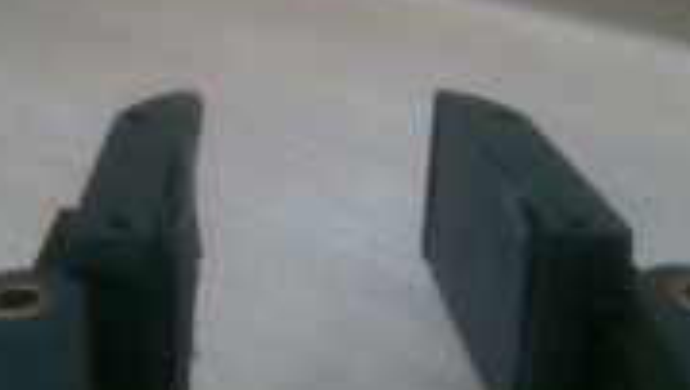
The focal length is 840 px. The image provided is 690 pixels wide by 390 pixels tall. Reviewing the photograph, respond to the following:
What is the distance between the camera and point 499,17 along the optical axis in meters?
0.16

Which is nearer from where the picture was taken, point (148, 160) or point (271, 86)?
point (148, 160)

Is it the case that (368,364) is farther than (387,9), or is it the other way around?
(387,9)

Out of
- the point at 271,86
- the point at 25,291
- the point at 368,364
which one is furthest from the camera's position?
the point at 271,86

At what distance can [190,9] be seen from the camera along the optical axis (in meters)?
0.18

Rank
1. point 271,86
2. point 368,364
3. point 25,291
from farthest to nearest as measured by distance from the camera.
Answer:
point 271,86 > point 368,364 > point 25,291

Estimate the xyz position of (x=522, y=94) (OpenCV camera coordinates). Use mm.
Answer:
(32, -18, 156)

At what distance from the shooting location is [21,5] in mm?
188

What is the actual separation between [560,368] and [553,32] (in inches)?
3.74

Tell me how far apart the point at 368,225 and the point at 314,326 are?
0.02 metres

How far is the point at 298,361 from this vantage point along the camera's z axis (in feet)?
0.48

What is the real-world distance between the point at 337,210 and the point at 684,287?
0.281 ft

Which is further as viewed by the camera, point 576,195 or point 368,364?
point 368,364

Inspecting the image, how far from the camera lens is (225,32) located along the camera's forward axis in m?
0.17

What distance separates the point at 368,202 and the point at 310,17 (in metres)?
0.04

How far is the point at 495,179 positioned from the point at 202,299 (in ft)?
0.27

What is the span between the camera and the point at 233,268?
0.15 metres

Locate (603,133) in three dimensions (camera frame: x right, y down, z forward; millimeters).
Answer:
(44, -11, 150)

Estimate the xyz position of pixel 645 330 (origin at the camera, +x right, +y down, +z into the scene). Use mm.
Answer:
(23, 10, 70)

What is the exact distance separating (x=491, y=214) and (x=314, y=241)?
71 mm

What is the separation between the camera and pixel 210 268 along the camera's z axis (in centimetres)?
15.4

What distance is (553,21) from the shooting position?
0.16 metres

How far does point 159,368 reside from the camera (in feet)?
0.24
